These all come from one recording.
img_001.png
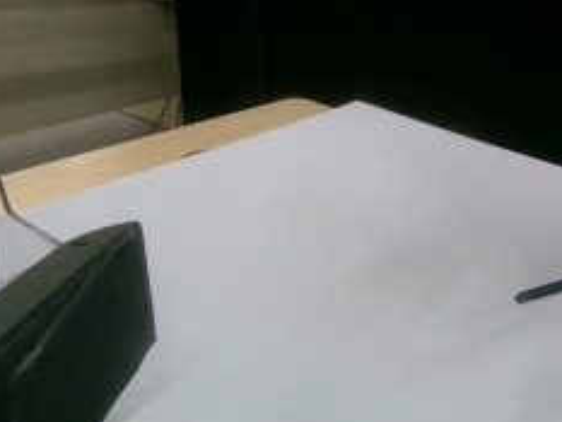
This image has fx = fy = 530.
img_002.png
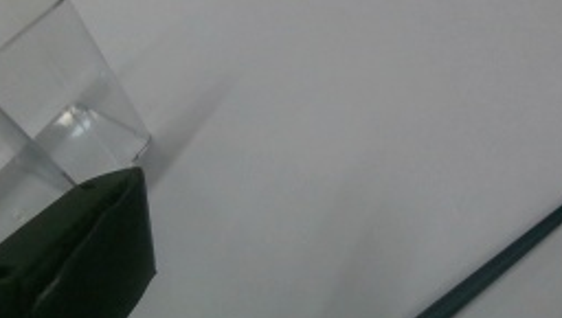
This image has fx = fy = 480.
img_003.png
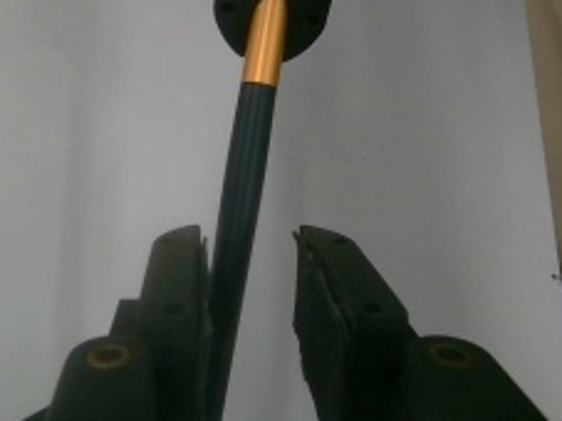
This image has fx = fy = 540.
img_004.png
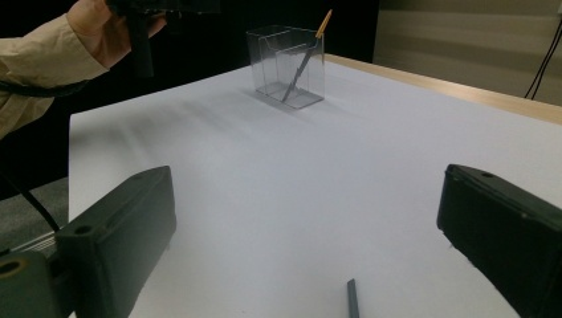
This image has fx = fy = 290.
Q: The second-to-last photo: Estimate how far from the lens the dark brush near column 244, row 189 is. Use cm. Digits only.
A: 9.6
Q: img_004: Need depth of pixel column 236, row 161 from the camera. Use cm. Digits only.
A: 34.3
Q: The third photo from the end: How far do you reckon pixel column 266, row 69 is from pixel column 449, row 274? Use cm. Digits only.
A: 14.0
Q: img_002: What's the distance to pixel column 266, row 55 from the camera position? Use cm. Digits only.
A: 26.1
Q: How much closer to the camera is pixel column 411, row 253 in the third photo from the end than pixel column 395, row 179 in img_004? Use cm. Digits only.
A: 9.4
